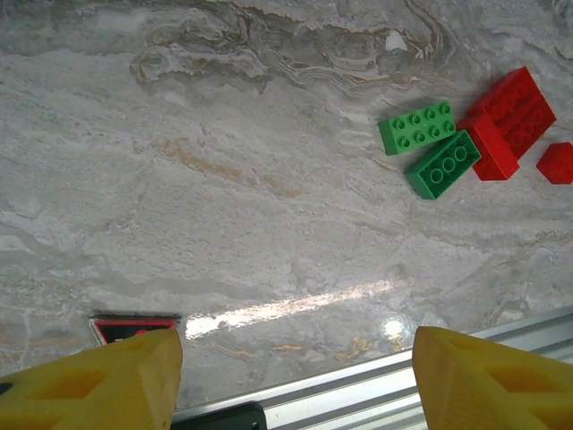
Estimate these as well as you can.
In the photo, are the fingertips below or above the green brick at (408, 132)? below
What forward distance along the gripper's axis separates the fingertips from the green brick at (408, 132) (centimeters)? 23.9 centimeters
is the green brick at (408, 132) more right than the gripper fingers yes
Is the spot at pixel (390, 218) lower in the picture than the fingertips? no
